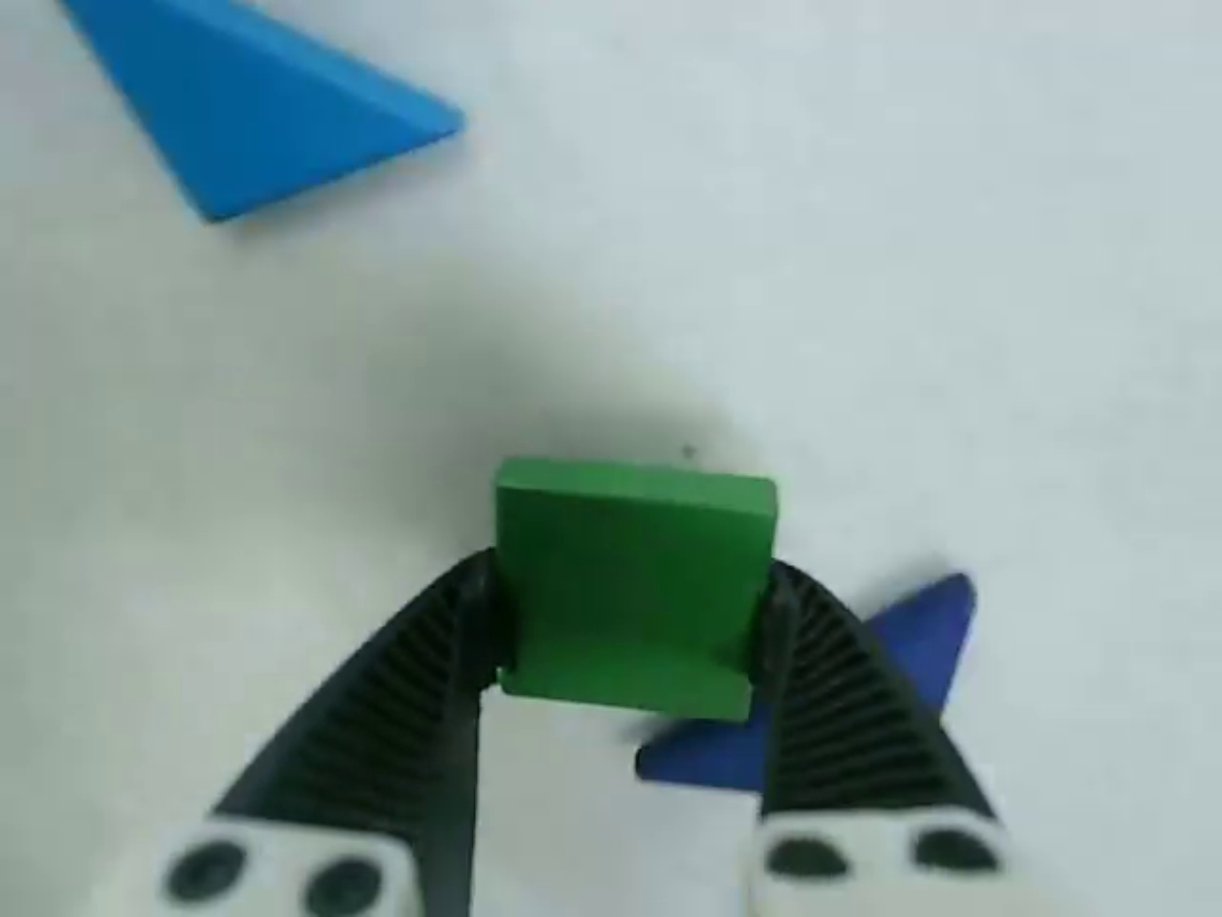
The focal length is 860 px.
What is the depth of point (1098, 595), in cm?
12.9
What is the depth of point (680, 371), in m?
0.12
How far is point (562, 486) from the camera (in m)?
0.11
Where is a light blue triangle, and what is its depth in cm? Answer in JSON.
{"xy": [251, 98], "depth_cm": 9.7}
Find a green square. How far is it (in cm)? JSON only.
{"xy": [634, 554], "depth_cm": 11.2}
